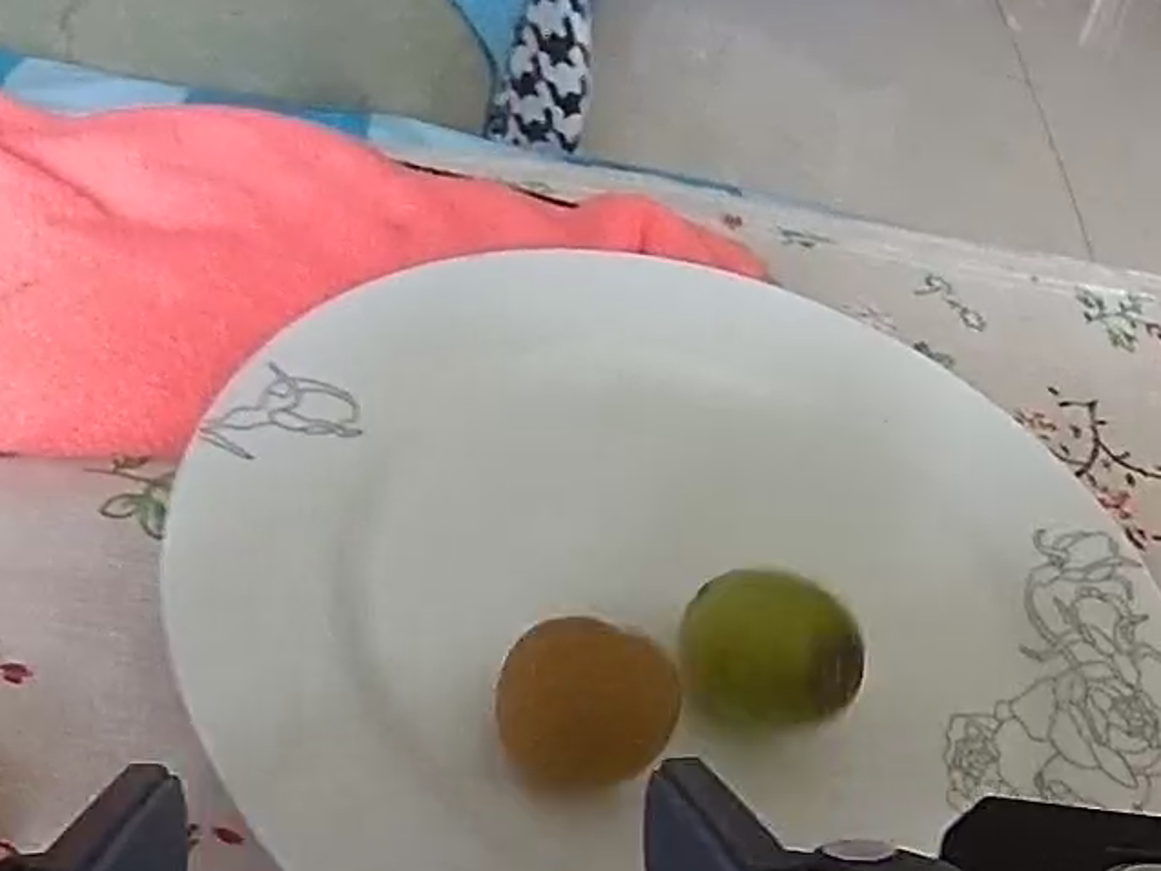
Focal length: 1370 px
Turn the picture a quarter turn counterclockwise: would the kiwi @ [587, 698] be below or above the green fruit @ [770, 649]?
below
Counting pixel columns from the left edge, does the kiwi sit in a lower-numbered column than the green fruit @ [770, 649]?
yes
